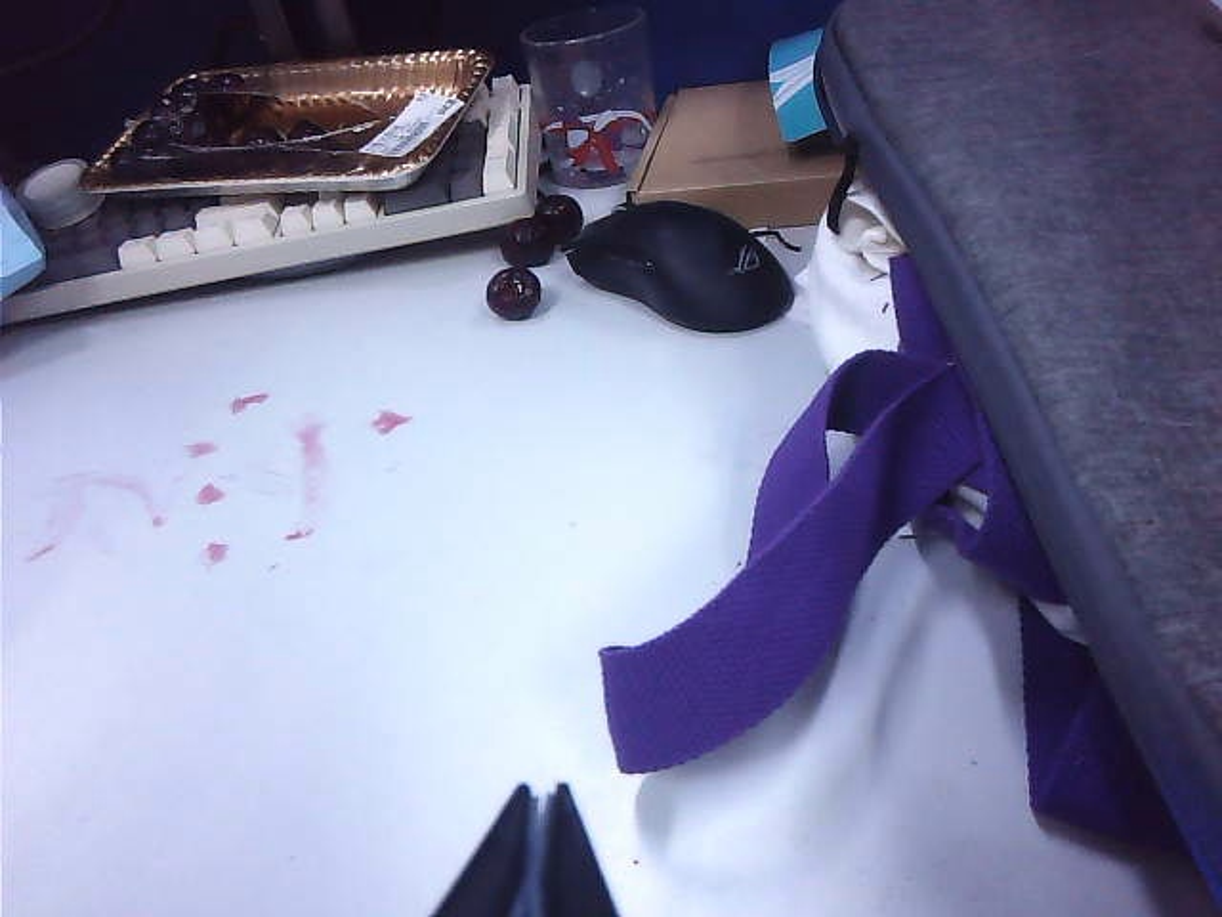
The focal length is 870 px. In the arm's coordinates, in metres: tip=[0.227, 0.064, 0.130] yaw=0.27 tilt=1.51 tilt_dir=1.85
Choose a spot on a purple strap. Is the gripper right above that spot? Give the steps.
Purple strap: pixel (802, 575)
Spot straight below the gripper: below the image
Gap right in the image ≈ 0.040 m
Gap up in the image ≈ 0.106 m
Image right, in the arm's axes = (cos(yaw), sin(yaw)) = (cos(0.27), sin(0.27)) = (0.964, 0.267)
Image up, in the arm's axes = (-sin(yaw), cos(yaw)) = (-0.267, 0.964)
Move = gap right × image right + gap up × image up = 0.040 × (0.964, 0.267) + 0.106 × (-0.267, 0.964) = (0.010, 0.113) m
New position = tip + move = (0.227, 0.064) + (0.010, 0.113) = (0.237, 0.177) m
Distance to move = √(0.010² + 0.113²) = 0.113 m
Lined up (within 0.02 m)? 0.113 ≥ 0.02, so no
